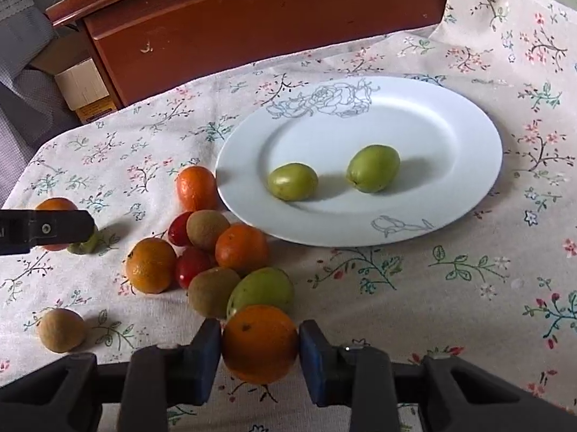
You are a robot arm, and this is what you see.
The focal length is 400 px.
[request] The white plate at pixel (446, 141) and the green fruit at pixel (375, 165): distance?
[reply] 3.1 inches
[request] Which is more close to camera, the green mango at pixel (264, 286) or the white plate at pixel (446, 141)?
[reply] The green mango is nearer the lens.
[request] In this image, is the green fruit at pixel (375, 165) narrower than 2 inches?
[reply] Yes.
[request] how far between the brown kiwi at pixel (210, 289) and the green mango at pixel (264, 286)
[reply] They're about 1.2 inches apart.
[request] Depth to the brown kiwi at pixel (210, 289), please.
[reply] The brown kiwi at pixel (210, 289) sits about 8.2 inches away.
